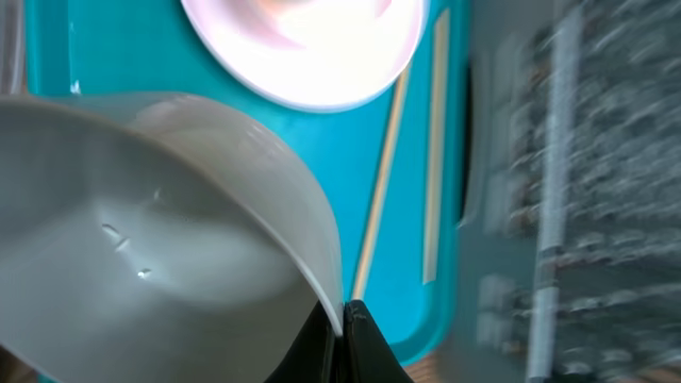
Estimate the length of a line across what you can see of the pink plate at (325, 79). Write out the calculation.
Actual size ~ 14.7 cm
Edges: (214, 55), (411, 55)
Apparent size = 411 - 214 = 197 px
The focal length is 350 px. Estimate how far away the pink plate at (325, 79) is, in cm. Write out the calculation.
Depth = focal length * actual size / apparent size = 350 * 14.7 / 197 = 26.1 cm
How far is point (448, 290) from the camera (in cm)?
31.7
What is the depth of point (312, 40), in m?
0.226
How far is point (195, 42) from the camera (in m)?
0.231
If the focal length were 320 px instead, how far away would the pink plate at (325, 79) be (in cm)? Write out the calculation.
Depth = focal length * actual size / apparent size = 320 * 14.7 / 197 = 23.9 cm
